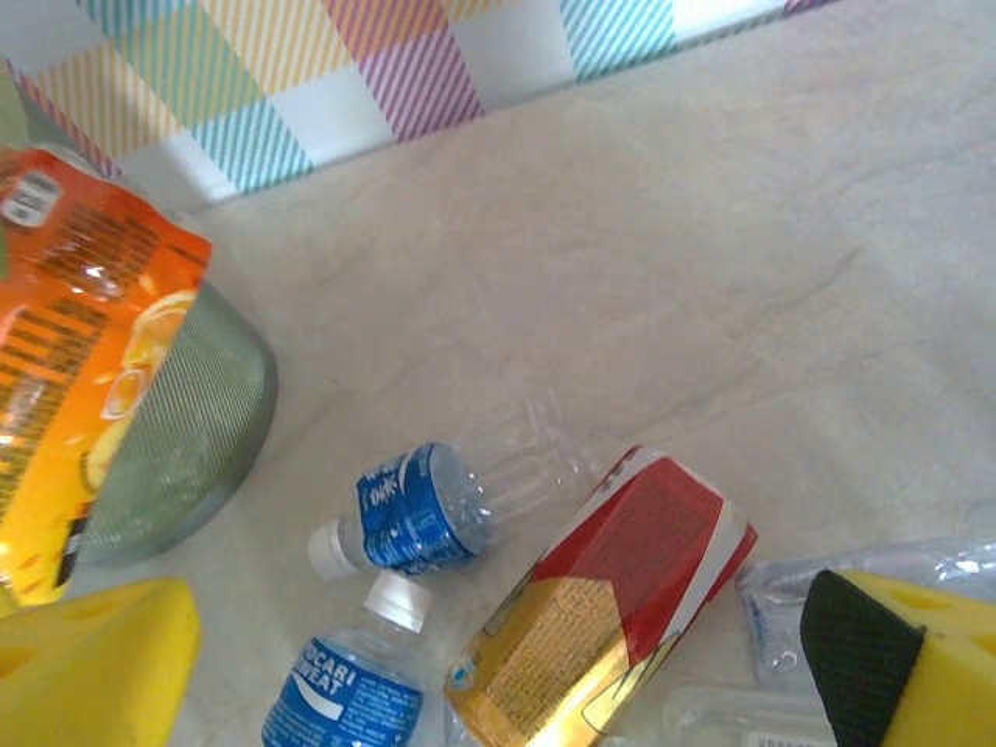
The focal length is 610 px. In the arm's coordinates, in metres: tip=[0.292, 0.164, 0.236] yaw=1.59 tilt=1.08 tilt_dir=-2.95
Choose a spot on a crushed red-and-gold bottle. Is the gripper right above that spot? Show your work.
Crushed red-and-gold bottle: at (599, 598)
Spot straight below the gripper: (659, 721)
Gap right in the picture ~ -0.011 m
Gap up in the picture ~ 0.039 m
Picture right, in the arm's axes = (cos(yaw), sin(yaw)) = (cos(1.59), sin(1.59)) = (-0.019, 1.000)
Picture up, in the arm's axes = (-sin(yaw), cos(yaw)) = (-1.000, -0.019)
Move = gap right * picture right + gap up * picture up = -0.011 * (-0.019, 1.000) + 0.039 * (-1.000, -0.019) = (-0.039, -0.012) m
Goal = tip + move = (0.292, 0.164) + (-0.039, -0.012) = (0.253, 0.152) m
Length of the move = sqrt((-0.039)**2 + (-0.012)**2) = 0.041 m
Lined up (within 0.02 m)? 0.041 >= 0.02, so no
